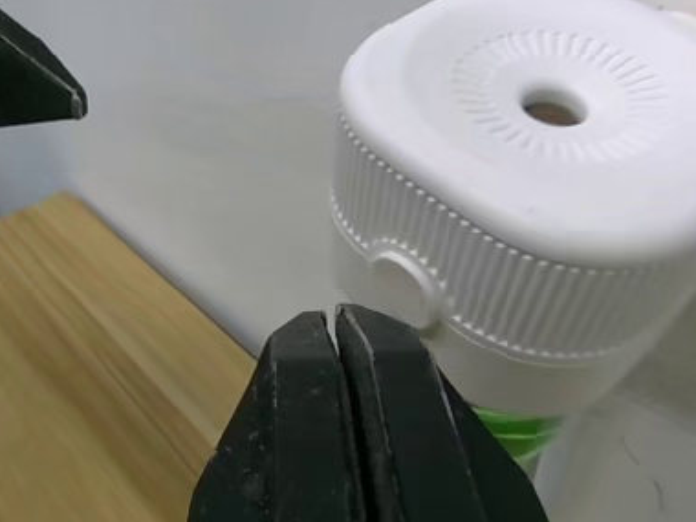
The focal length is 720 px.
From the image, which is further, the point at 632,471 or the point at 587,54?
the point at 632,471

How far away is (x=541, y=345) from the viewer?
0.339ft

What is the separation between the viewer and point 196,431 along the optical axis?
36.4cm

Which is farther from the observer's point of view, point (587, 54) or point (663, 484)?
point (663, 484)

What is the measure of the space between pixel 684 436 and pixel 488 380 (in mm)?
126

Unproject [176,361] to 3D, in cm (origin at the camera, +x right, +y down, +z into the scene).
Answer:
(-9.8, 5.8, 40.4)

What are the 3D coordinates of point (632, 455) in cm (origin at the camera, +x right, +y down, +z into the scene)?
(8.7, 6.0, 22.8)

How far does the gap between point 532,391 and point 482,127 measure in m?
0.041

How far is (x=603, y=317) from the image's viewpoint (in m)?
0.100

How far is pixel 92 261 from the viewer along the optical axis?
1.603 ft

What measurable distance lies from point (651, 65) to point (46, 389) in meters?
0.369

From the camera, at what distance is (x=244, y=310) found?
406 millimetres

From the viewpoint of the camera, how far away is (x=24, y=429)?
37.1 centimetres

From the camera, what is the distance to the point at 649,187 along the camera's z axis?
0.322 feet

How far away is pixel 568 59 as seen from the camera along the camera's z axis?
0.380 ft

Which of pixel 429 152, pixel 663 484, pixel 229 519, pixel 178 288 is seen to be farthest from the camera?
pixel 178 288

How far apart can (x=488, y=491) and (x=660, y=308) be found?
0.164 ft

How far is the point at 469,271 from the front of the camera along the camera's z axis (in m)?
0.101

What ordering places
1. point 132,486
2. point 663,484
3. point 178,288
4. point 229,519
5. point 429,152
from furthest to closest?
point 178,288 > point 132,486 > point 663,484 > point 429,152 > point 229,519

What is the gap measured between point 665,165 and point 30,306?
0.435m

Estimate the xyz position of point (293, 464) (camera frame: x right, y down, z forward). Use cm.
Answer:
(-0.5, 1.8, 6.5)

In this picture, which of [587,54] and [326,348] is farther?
[587,54]

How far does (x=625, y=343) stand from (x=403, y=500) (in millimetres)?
56
